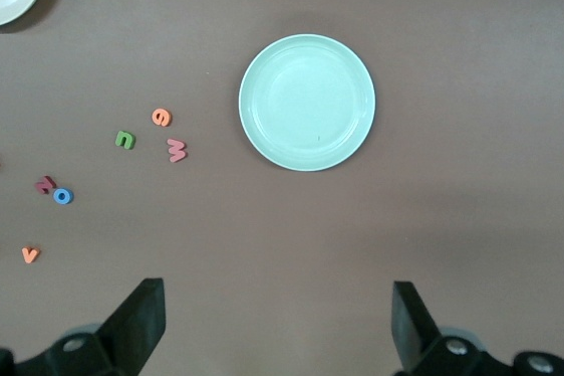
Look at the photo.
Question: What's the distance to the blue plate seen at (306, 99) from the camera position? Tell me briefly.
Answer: The estimated depth of the blue plate seen at (306, 99) from the camera is 58.6 centimeters.

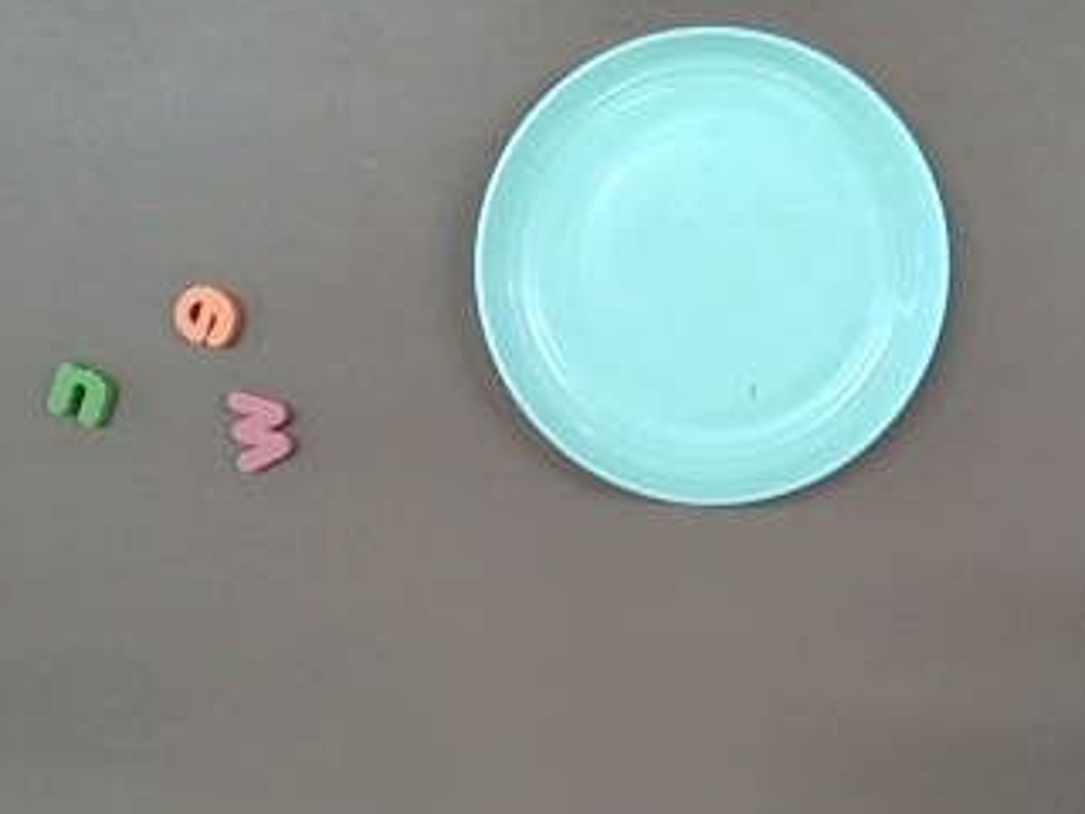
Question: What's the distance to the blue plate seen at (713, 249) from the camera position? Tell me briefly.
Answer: The estimated depth of the blue plate seen at (713, 249) from the camera is 57.0 centimeters.

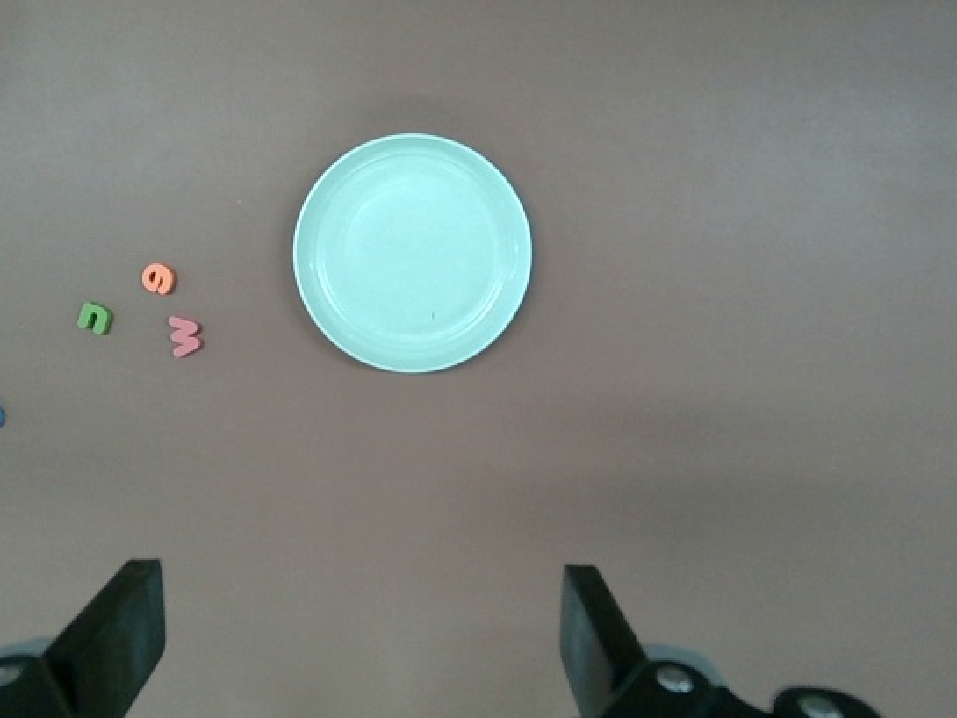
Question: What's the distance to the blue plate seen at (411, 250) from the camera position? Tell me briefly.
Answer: The estimated depth of the blue plate seen at (411, 250) from the camera is 58.7 centimeters.

